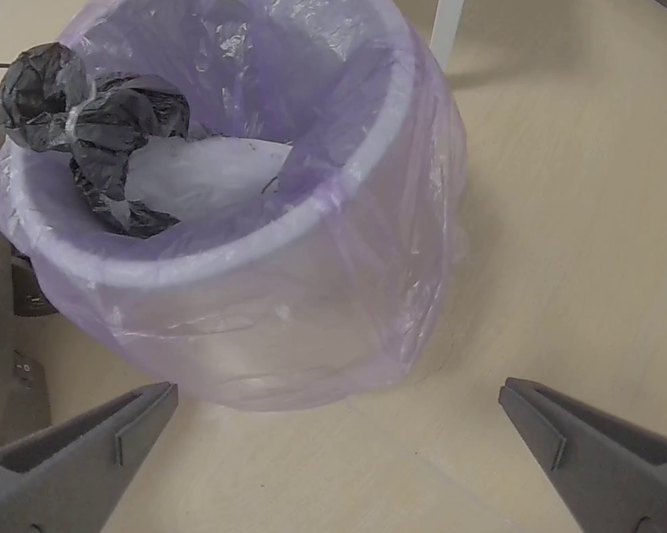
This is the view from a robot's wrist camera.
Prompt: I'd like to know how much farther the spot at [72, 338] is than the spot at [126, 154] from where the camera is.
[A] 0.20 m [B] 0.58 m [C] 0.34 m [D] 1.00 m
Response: A

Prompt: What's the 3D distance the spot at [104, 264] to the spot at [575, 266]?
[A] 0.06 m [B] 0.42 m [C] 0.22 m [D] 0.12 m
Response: B

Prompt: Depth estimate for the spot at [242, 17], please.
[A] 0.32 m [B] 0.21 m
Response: B

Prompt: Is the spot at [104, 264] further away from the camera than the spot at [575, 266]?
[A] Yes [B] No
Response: B

